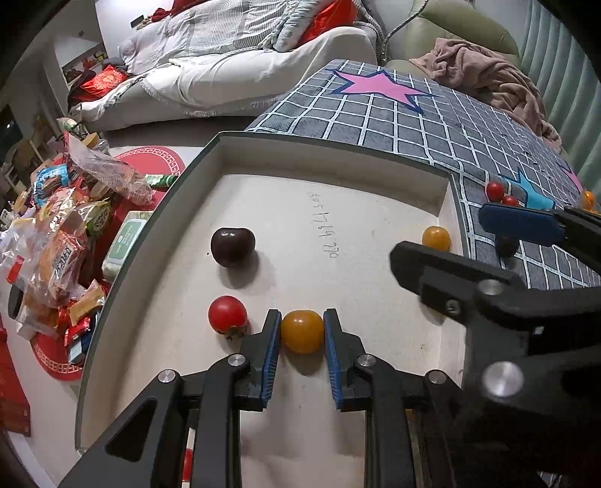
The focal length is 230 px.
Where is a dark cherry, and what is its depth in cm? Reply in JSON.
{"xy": [232, 246], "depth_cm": 13.2}
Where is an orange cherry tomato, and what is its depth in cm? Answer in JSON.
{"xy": [302, 330], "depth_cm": 10.6}
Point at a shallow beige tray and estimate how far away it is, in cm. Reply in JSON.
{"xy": [375, 154], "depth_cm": 16.3}
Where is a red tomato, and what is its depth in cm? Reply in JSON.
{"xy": [227, 313], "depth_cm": 11.2}
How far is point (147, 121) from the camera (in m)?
1.107
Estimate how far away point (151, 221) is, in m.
0.132
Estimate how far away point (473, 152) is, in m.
0.224
